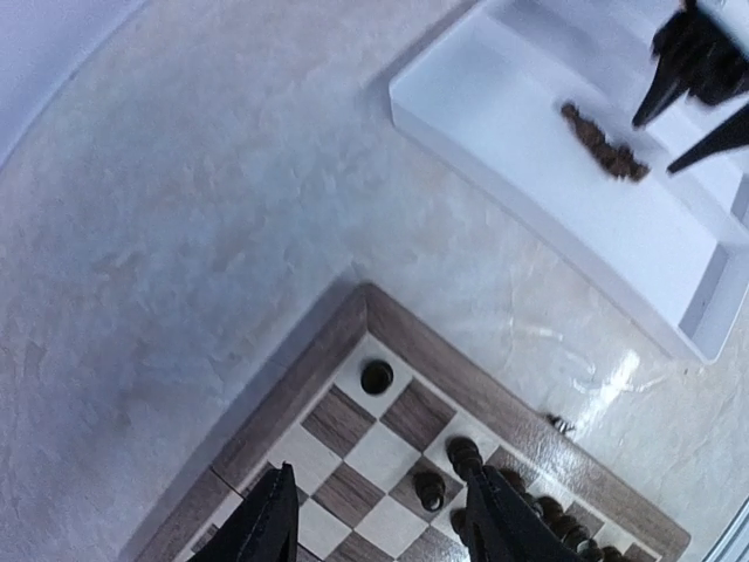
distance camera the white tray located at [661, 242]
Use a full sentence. The white tray lies at roughly 23.9 centimetres from the camera.
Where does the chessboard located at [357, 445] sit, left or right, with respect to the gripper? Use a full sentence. In this image, the chessboard sits on the gripper's left.
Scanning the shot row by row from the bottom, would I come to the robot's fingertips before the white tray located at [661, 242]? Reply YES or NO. YES.
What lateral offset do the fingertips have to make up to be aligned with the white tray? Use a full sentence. The lateral move that lines the hand up with the white tray is 19.8 centimetres right.
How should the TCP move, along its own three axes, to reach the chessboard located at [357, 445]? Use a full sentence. In gripper coordinates, the offset from the fingertips to the chessboard located at [357, 445] is 1.1 centimetres left, 8.4 centimetres down and 8.8 centimetres forward.
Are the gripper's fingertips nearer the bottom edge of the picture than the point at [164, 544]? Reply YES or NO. NO.
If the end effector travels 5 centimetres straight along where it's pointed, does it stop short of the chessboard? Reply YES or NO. YES.
